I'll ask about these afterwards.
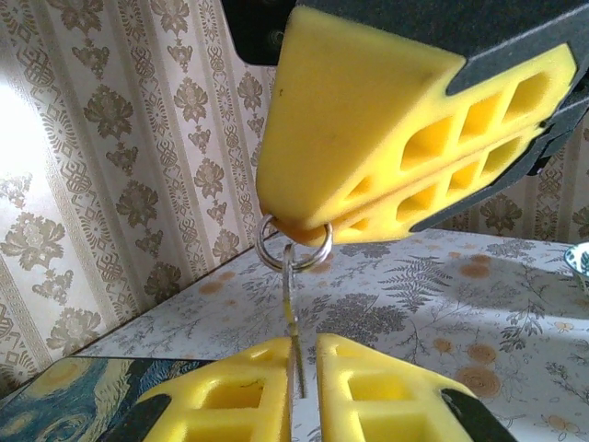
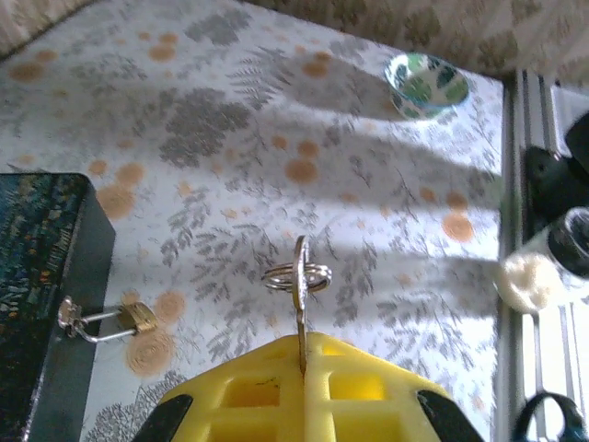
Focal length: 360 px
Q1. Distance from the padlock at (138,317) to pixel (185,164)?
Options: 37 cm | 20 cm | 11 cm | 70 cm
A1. 20 cm

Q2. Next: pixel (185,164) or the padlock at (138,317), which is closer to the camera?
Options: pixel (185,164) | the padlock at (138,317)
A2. the padlock at (138,317)

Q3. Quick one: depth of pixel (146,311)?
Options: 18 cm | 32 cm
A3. 32 cm

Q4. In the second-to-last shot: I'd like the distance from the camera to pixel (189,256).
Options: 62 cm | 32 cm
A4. 62 cm

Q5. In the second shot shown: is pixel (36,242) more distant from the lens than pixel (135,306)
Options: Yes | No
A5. No

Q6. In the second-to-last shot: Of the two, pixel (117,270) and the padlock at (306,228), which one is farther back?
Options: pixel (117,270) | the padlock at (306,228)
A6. pixel (117,270)

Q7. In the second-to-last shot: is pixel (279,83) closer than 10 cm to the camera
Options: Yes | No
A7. Yes

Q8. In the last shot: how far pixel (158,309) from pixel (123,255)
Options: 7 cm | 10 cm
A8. 7 cm

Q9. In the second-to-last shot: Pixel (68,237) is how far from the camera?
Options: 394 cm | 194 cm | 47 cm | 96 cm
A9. 47 cm

